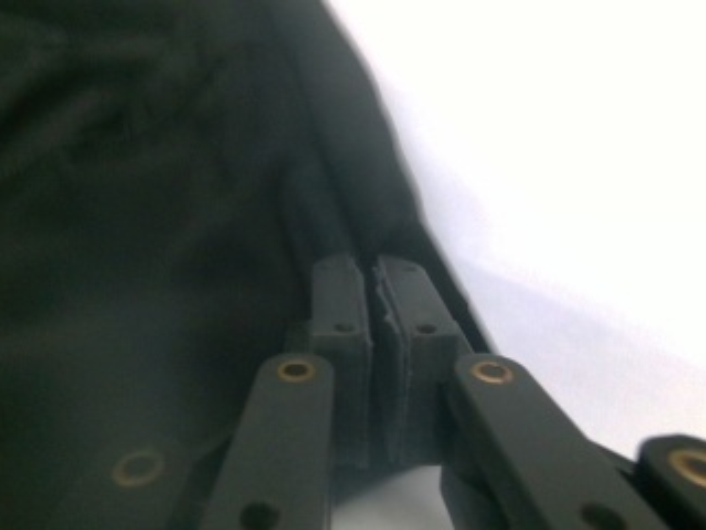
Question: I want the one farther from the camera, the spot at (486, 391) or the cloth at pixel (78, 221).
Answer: The cloth at pixel (78, 221).

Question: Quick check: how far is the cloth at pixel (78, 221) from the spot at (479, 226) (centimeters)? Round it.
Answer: 12 cm.

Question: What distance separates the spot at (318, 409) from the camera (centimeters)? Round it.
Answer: 6 cm.

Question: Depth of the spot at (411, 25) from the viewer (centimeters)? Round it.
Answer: 19 cm.

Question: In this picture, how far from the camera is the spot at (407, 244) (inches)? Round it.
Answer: 5 in.

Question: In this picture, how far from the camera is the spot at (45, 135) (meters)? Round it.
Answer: 0.16 m.

